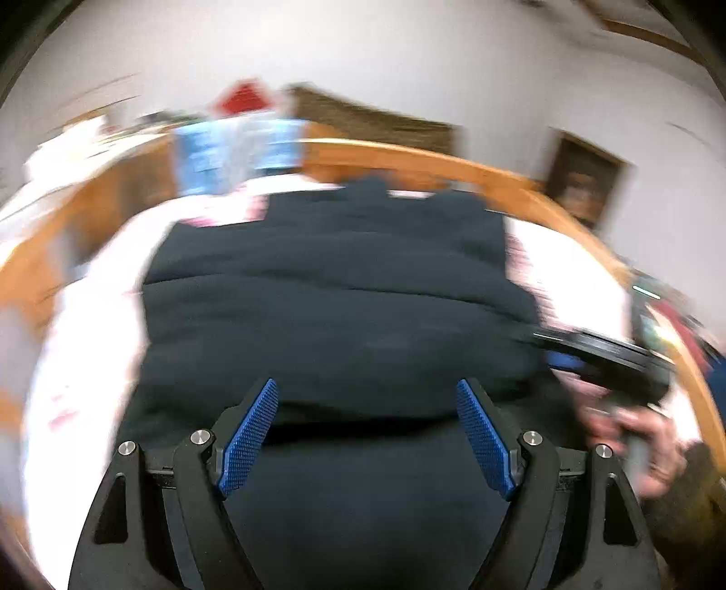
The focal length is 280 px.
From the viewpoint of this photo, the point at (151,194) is 631 millimeters away.
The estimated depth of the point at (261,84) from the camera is 1313 millimeters.
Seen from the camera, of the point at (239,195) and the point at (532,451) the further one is the point at (239,195).
